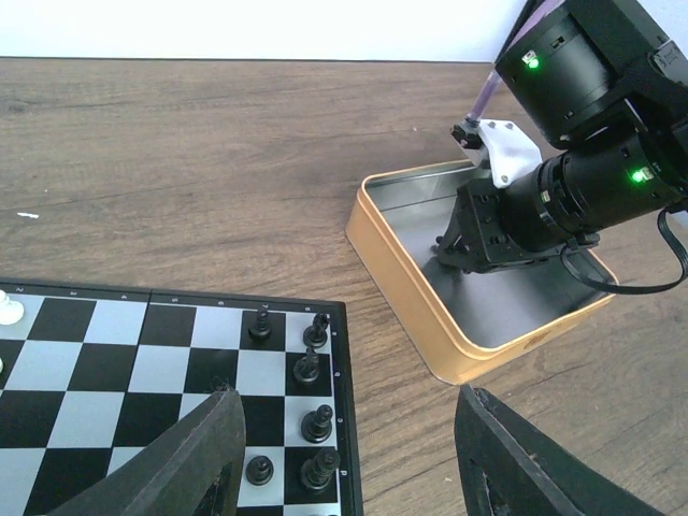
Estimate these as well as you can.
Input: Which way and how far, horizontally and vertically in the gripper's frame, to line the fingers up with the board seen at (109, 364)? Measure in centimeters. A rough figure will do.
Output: left: 15 cm, down: 10 cm
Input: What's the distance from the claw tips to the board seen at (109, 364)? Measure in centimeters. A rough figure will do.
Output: about 22 cm
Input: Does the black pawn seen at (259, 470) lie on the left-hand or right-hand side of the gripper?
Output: left
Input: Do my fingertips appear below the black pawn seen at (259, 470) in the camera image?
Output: no
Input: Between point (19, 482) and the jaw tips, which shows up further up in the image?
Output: the jaw tips
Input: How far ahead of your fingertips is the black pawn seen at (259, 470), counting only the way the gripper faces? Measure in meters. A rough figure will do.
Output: about 0.09 m
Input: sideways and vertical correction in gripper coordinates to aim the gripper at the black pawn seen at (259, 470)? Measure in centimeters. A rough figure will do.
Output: left: 5 cm, down: 13 cm
